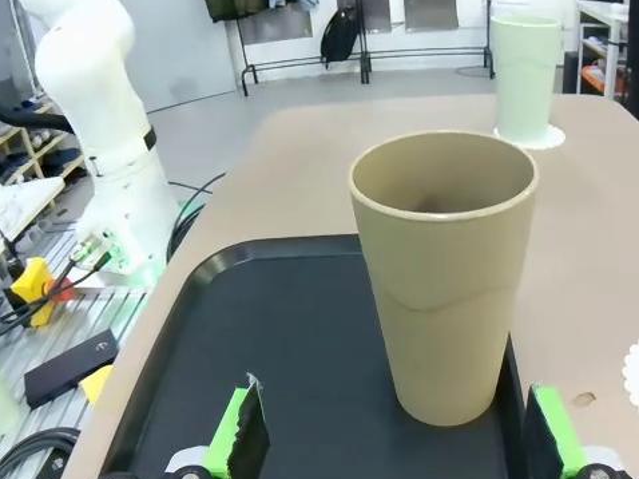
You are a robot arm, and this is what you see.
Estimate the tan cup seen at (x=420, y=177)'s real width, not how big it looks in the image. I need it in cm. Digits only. 7.1
